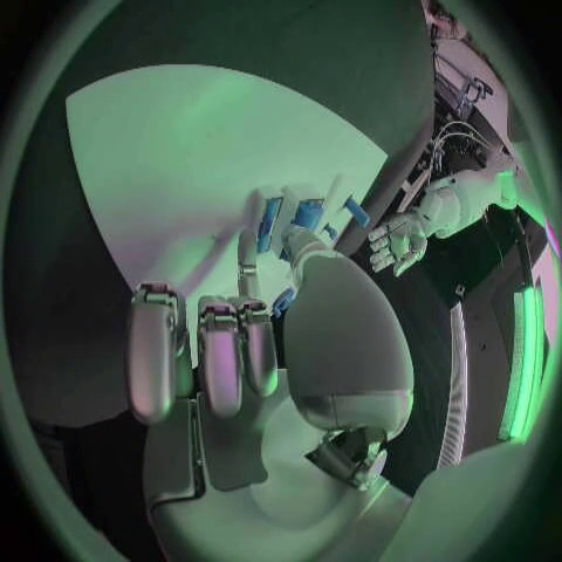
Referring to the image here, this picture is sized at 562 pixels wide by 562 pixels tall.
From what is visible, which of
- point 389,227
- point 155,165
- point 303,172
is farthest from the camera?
point 389,227

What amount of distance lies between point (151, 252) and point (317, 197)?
147mm

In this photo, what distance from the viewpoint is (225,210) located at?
0.371 ft

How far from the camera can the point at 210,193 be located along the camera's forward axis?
9.6 centimetres

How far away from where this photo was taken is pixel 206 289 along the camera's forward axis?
0.16 meters

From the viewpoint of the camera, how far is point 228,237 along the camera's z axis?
0.444 feet

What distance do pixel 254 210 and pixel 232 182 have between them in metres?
0.04

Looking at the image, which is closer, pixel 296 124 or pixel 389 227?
pixel 296 124

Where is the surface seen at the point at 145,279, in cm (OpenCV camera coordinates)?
(-10.0, -0.1, 9.8)

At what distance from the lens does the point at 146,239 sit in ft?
0.27

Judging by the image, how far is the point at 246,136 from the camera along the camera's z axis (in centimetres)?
8.4

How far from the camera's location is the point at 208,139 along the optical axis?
0.07 metres

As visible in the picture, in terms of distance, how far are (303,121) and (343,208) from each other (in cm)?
19.9

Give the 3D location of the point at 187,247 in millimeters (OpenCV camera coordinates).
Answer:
(-68, -20, 111)

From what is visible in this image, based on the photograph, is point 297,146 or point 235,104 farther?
point 297,146

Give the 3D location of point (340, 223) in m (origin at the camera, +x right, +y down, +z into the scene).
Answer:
(0.130, -0.094, 0.302)

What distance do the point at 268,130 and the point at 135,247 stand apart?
4.26 inches

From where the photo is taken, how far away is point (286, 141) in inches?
4.06

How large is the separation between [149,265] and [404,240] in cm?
45.9

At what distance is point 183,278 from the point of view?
129 mm

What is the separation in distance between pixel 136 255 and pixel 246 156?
9.2 cm

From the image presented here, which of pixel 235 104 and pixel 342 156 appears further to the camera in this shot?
pixel 342 156

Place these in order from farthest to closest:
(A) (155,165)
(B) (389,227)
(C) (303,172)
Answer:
(B) (389,227) → (C) (303,172) → (A) (155,165)
